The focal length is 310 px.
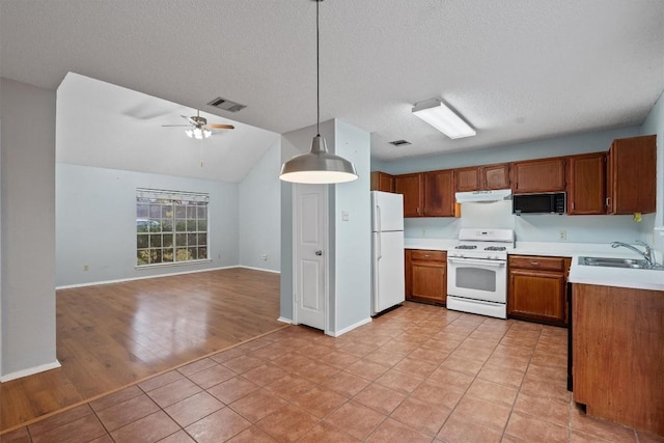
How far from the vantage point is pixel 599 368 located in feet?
6.89

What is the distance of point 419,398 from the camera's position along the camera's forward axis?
2260 millimetres

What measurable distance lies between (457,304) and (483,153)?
235cm

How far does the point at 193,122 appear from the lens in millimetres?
5090

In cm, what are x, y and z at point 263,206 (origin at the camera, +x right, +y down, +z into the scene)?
(-182, -38, 827)

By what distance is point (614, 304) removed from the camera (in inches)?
81.5

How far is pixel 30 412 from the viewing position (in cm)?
209

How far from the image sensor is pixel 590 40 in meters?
2.03

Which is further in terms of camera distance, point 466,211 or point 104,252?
point 104,252

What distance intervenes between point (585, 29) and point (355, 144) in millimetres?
2328

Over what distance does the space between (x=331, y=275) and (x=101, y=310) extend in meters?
3.55

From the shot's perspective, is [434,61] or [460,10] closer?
[460,10]

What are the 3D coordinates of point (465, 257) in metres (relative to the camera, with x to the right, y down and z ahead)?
(1.86, 0.51, 4.38)

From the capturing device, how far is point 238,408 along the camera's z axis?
2.15 m

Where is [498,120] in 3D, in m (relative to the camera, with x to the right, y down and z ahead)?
(1.91, -1.15, 3.58)

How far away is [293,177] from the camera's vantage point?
209cm

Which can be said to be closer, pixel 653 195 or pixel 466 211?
pixel 653 195

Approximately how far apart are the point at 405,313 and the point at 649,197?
9.35ft

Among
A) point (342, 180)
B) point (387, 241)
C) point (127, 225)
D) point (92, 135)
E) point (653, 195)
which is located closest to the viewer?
point (342, 180)

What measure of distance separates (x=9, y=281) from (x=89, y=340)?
1.17 m

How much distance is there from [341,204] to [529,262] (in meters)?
2.54

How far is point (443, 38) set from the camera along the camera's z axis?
200 centimetres

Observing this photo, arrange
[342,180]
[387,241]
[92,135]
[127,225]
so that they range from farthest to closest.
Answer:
[127,225] → [92,135] → [387,241] → [342,180]
